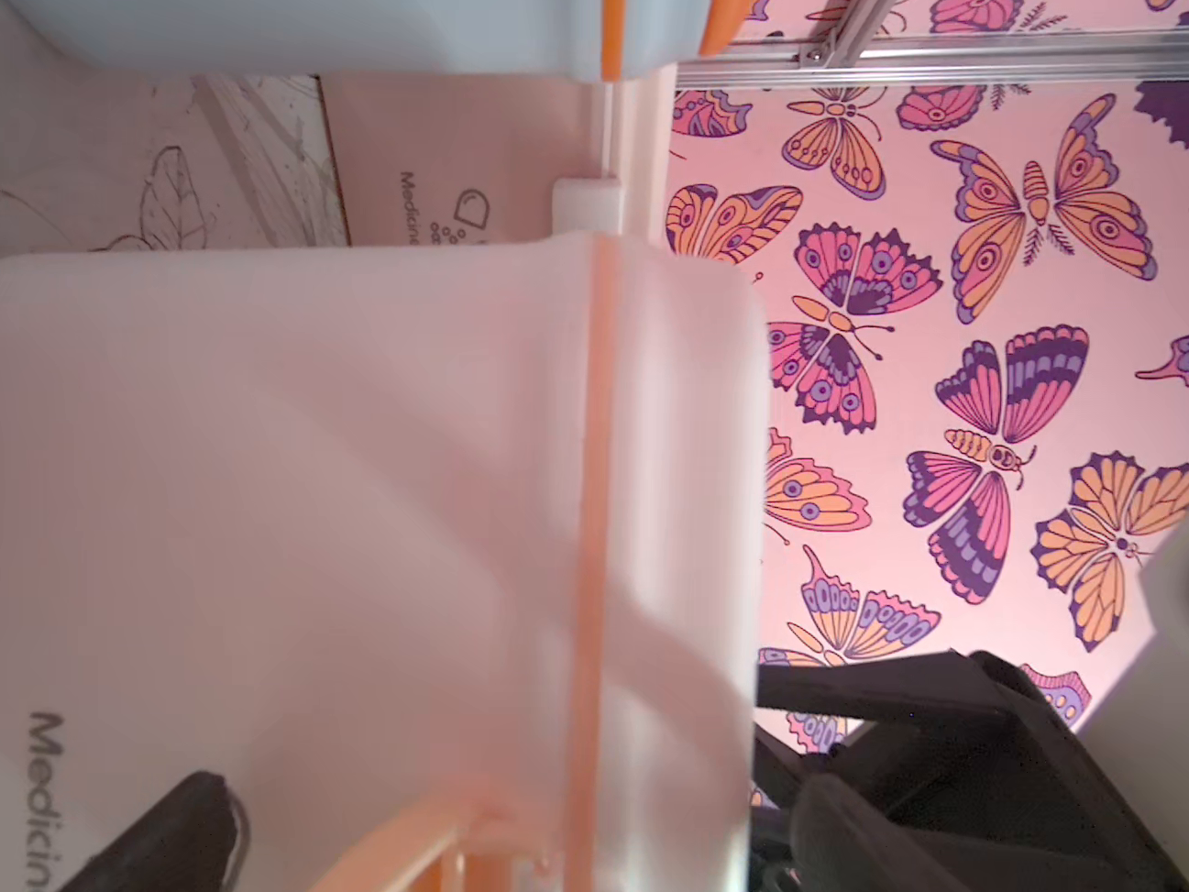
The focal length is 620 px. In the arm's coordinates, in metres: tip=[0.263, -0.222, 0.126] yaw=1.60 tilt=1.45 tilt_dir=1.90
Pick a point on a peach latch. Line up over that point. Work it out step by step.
Peach latch: at (392, 885)
Where the gripper would land: (141, 777)
Offset right in the image ≈ -0.022 m (measured parallel to the ground, though from here the point appears right of the landing spot)
Offset up in the image ≈ 0.006 m (measured parallel to the ground, though from here the point appears below the landing spot)
Image right, in the arm's axes = (cos(yaw), sin(yaw)) = (cos(1.60), sin(1.60)) = (-0.029, 1.000)
Image up, in the arm's axes = (-sin(yaw), cos(yaw)) = (-1.000, -0.029)
Move = offset right * image right + offset up * image up = -0.022 * (-0.029, 1.000) + 0.006 * (-1.000, -0.029) = (-0.005, -0.022) m
Target = tip + move = (0.263, -0.222) + (-0.005, -0.022) = (0.258, -0.244) m
Length of the move = sqrt((-0.005)^2 + (-0.022)^2) = 0.023 m
Already lined up (within 0.02 m)? 0.023 >= 0.02, so no
